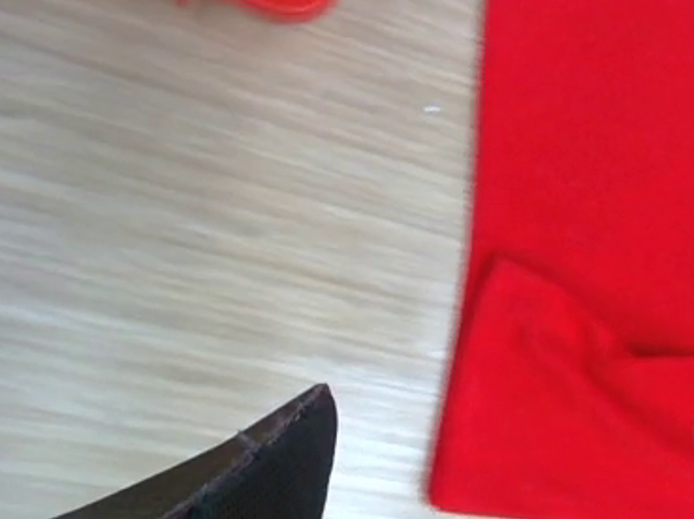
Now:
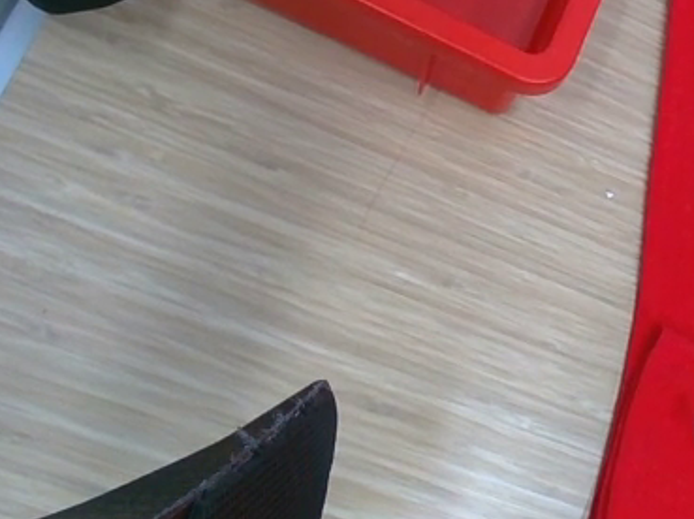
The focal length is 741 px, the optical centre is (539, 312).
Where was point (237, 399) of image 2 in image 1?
[21, 387]
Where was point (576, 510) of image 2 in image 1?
[417, 452]
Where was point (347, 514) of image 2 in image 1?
hidden
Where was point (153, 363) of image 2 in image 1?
out of view
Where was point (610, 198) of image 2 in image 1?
[432, 112]
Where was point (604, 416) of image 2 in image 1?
[441, 355]
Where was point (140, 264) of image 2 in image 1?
out of view
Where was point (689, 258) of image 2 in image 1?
[526, 175]
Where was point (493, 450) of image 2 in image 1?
hidden
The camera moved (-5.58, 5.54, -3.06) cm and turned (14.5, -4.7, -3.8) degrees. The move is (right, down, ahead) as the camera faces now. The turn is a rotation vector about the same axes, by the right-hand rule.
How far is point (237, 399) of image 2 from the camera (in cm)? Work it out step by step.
Same point in image 1: (21, 387)
Lens distortion: too large to triangulate
Estimated depth ≈ 33.3 cm
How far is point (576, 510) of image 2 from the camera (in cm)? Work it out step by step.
Same point in image 1: (417, 452)
Lens distortion: small
Without the rotation = (417, 452) rotated by (-14.5, 4.7, 3.8) degrees = (455, 650)
Disparity in y = 650 − 510 = 140 px
Pixels from centre = 650 − 312 = 338 px
Depth = (focal length × move down − pixels from centre × move ahead) / disparity = (741 × 5.54 − 338 × (-3.06)) / 140 = (4105.14 − (-1034.28)) / 140 = 5139.42 / 140 = 36.7 cm
